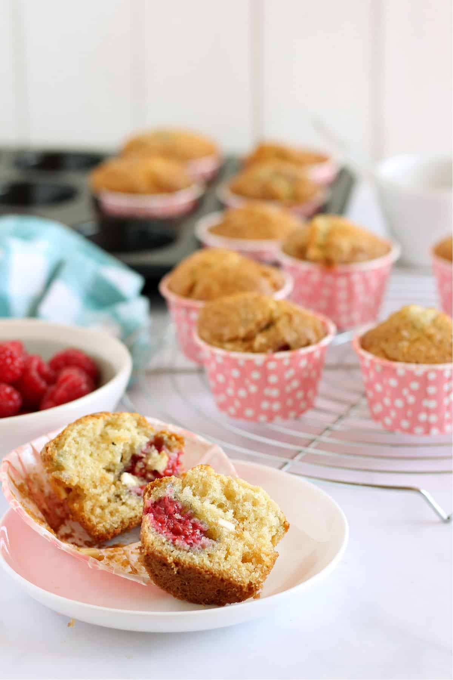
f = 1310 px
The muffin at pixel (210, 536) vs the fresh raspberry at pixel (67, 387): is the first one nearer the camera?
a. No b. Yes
b
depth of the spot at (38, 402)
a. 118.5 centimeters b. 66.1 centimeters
b
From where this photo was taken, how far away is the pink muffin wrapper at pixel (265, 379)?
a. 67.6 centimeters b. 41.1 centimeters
a
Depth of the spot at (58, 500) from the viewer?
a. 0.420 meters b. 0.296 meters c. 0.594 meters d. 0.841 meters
c
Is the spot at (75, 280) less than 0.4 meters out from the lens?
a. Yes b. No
b
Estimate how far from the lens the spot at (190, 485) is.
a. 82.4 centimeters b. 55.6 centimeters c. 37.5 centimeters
b
